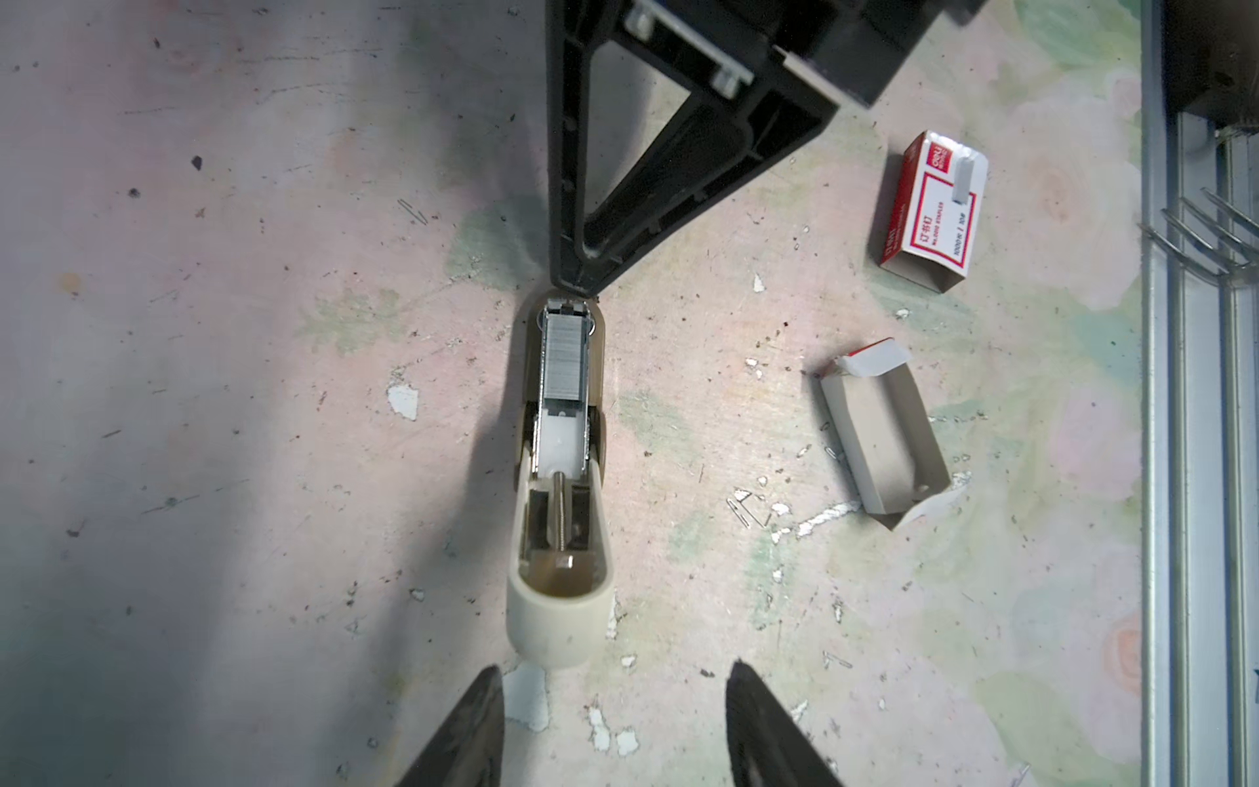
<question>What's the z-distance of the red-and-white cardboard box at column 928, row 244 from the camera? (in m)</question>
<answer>0.170 meters</answer>
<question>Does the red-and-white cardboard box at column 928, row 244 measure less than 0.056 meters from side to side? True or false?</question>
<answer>true</answer>
